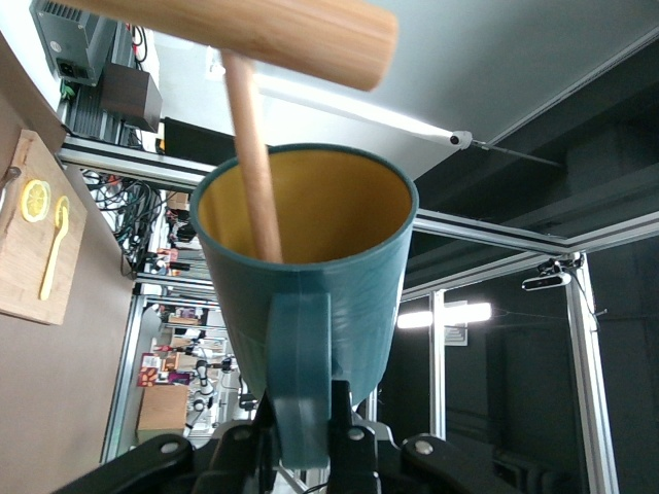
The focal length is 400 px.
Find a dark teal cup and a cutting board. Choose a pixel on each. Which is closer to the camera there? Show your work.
Dark teal cup: pixel (310, 319), depth ≈ 10.9 cm
Cutting board: pixel (26, 242), depth ≈ 56.0 cm
Depths: 10.9 < 56.0
Closer to the camera: dark teal cup
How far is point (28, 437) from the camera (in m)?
0.72
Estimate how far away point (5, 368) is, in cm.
58.2
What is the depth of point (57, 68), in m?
0.61
